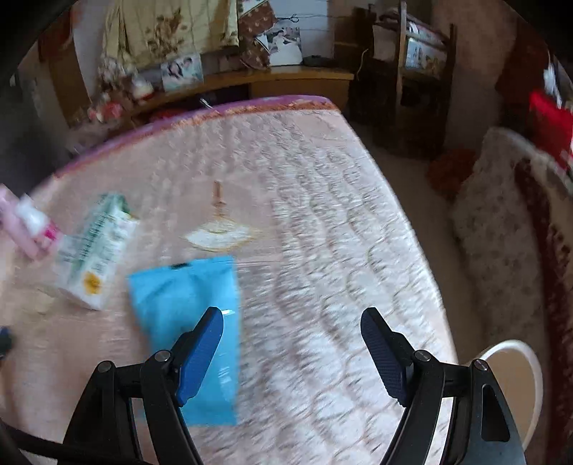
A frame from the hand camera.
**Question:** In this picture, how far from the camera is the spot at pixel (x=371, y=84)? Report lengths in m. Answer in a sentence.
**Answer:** Relative to the camera, the spot at pixel (x=371, y=84) sits at a depth of 0.952 m.

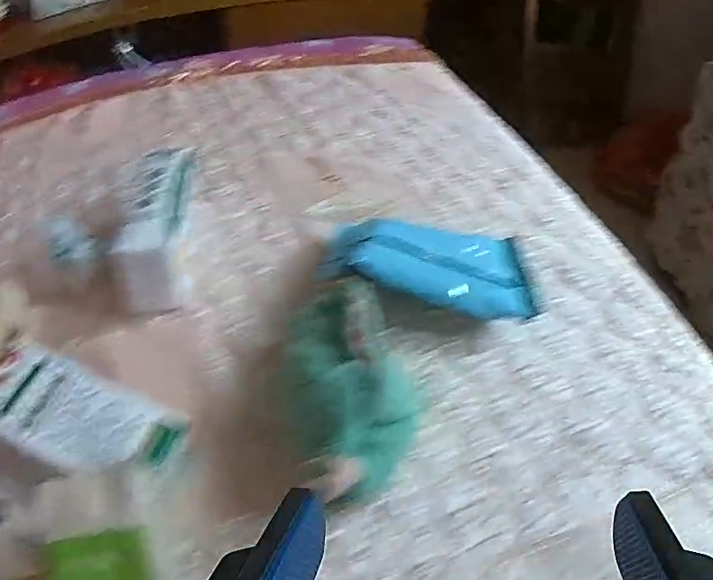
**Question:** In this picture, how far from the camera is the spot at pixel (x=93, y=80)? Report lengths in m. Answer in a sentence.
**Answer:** Relative to the camera, the spot at pixel (x=93, y=80) sits at a depth of 0.654 m.

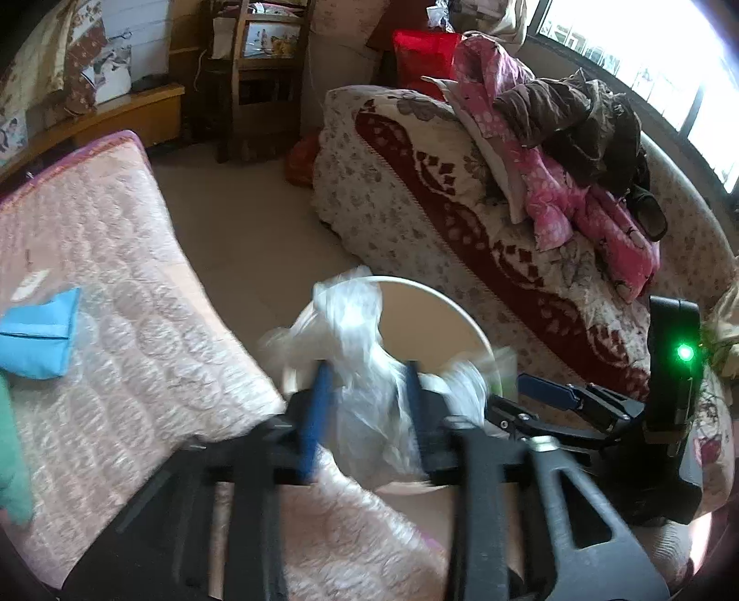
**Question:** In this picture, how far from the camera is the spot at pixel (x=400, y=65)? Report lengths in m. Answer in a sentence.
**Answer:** Relative to the camera, the spot at pixel (x=400, y=65) sits at a depth of 0.667 m.

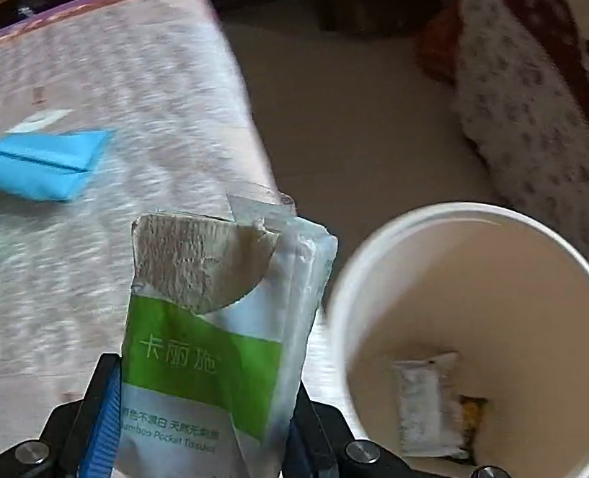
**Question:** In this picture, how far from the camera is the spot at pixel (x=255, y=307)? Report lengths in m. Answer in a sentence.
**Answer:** Relative to the camera, the spot at pixel (x=255, y=307) sits at a depth of 0.091 m.

